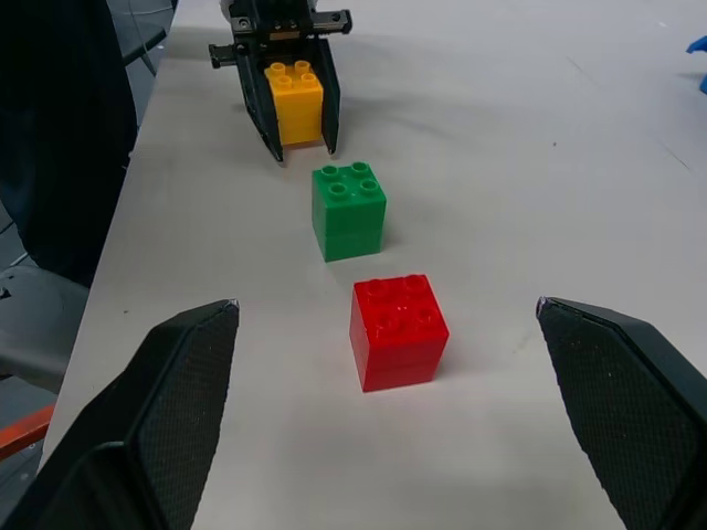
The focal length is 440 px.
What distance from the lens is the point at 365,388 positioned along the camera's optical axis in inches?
6.64

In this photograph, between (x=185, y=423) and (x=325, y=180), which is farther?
(x=325, y=180)

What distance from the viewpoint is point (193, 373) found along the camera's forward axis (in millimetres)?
74

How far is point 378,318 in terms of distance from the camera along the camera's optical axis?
15.1cm

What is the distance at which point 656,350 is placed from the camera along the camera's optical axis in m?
0.070

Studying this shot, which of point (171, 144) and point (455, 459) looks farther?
point (171, 144)

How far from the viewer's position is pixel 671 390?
0.063 m

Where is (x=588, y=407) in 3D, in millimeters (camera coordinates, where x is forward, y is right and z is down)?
(83, 46, 27)

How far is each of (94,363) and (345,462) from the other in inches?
4.30

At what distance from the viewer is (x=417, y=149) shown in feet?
0.946

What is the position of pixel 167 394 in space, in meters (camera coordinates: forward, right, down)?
(0.064, -0.027, 0.019)

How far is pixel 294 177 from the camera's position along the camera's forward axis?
0.856 feet

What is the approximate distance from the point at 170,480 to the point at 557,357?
79 mm

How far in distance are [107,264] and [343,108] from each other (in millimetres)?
193

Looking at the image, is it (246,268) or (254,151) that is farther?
(254,151)

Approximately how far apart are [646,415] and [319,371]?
0.127 meters

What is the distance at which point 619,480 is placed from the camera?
7.4 centimetres

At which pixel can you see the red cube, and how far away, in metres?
(398, 331), 0.150 metres
